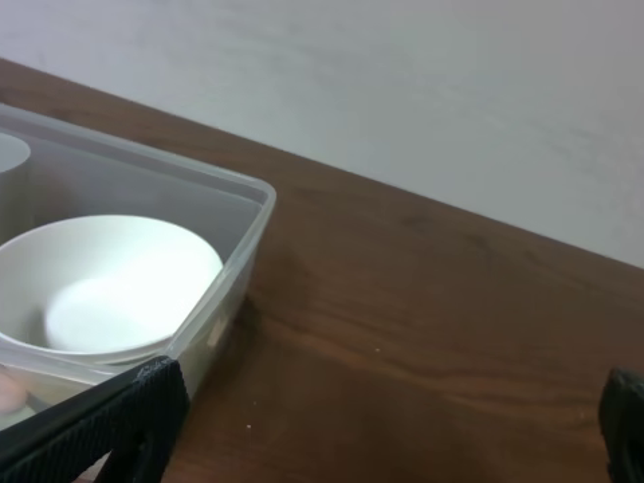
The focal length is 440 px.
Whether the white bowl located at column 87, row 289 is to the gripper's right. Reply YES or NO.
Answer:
NO
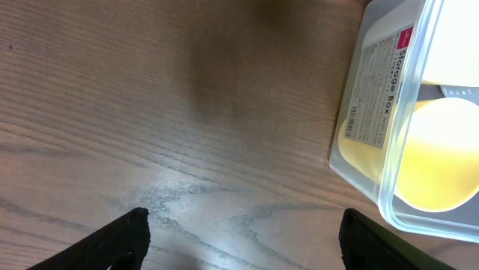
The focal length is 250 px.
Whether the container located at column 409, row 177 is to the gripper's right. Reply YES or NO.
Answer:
YES
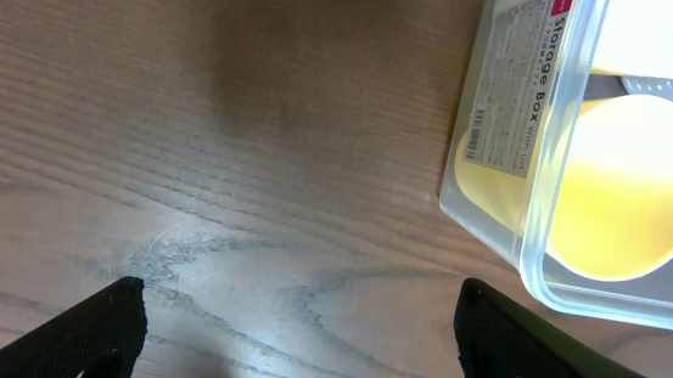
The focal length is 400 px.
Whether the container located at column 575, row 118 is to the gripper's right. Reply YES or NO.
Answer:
YES
